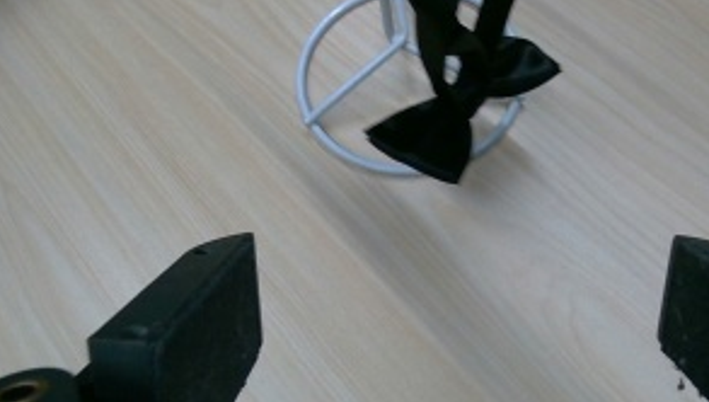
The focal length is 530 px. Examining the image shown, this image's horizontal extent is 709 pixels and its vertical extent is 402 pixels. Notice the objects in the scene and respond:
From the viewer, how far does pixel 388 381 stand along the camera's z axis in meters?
0.25

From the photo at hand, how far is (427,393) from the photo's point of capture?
0.808 ft

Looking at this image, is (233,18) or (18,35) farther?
(18,35)

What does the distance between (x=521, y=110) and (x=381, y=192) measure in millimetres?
95

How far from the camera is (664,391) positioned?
8.97 inches

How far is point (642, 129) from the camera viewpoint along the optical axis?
0.927 ft

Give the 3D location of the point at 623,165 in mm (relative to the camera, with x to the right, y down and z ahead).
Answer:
(148, -20, 276)

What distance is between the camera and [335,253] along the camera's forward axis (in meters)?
0.28

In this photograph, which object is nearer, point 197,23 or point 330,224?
point 330,224

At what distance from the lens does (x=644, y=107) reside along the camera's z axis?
28.8 centimetres

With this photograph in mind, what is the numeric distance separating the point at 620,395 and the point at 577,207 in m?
0.10

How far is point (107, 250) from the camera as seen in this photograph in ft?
1.01

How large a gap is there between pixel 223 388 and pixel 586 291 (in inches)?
8.61

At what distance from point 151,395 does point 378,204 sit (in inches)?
9.01

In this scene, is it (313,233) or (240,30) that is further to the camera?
(240,30)

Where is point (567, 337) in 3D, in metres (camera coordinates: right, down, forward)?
(0.105, 0.067, 0.245)

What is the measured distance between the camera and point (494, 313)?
25.6 centimetres
